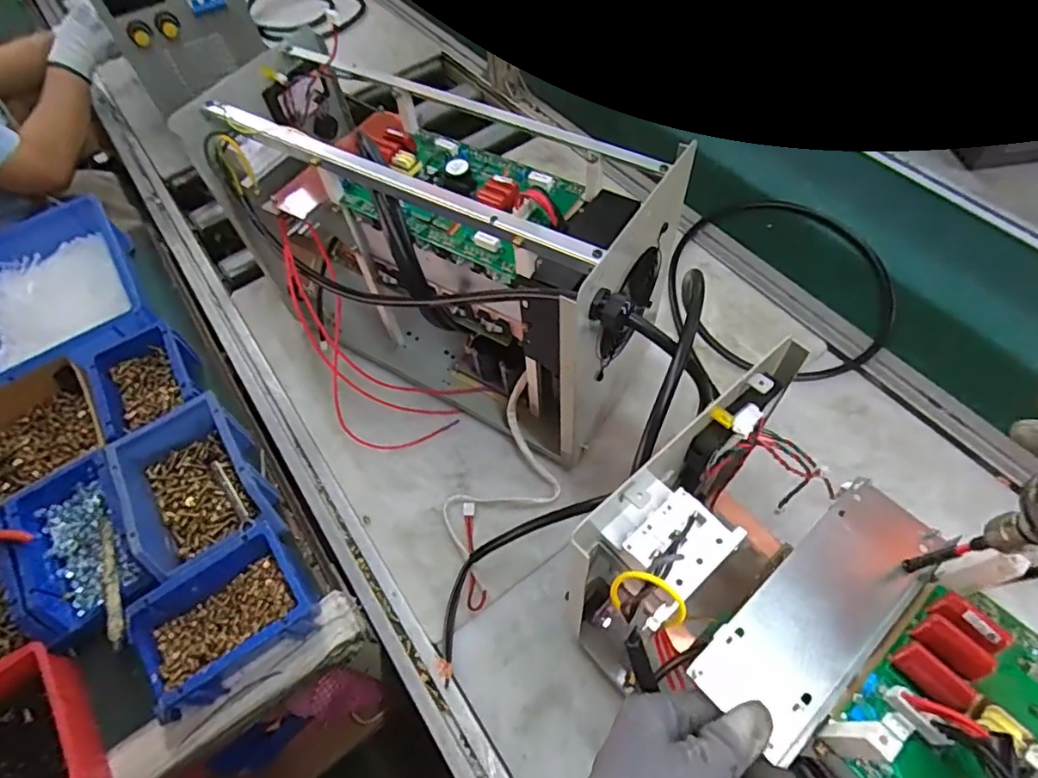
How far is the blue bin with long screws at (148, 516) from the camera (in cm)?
59.9
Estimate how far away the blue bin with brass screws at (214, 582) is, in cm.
53.8
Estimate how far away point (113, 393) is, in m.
0.644
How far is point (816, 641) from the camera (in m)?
0.337
